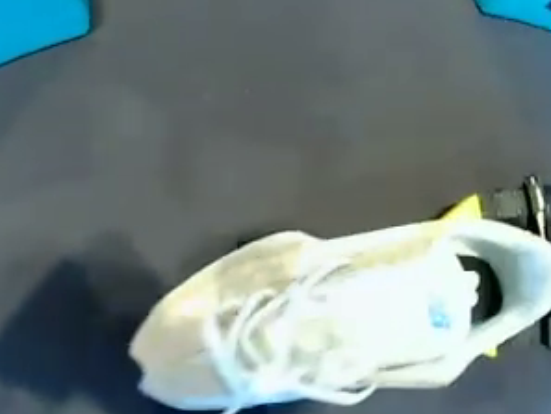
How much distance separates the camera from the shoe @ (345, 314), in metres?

Roughly 0.192 m from the viewpoint.

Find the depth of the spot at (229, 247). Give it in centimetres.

Depth: 29.0 cm.

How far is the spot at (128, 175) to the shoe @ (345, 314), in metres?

Just about 0.196 m.

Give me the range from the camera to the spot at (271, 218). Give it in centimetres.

I'd say 29.7 cm.

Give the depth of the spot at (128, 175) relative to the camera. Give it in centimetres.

Looks like 29.1 cm.

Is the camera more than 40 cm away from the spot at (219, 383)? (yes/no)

No

